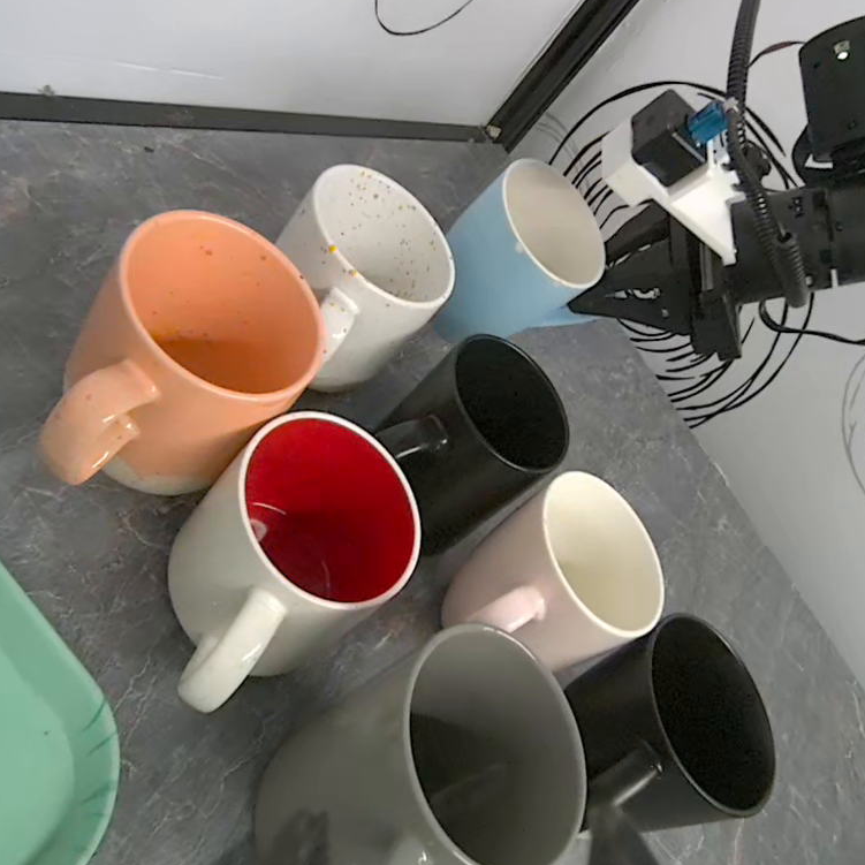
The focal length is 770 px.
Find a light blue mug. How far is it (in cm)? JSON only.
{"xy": [524, 242], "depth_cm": 43.2}
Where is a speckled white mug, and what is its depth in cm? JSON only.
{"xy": [364, 237], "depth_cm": 44.4}
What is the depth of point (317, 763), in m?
0.285
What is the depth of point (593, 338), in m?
0.695
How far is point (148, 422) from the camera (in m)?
0.303
